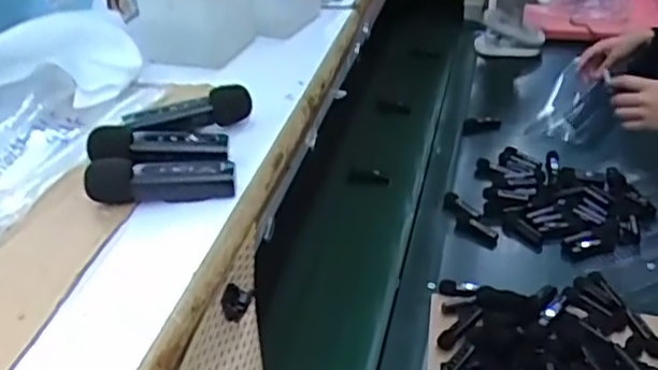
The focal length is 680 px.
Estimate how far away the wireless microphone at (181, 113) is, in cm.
34.3
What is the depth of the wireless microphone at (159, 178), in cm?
29.8
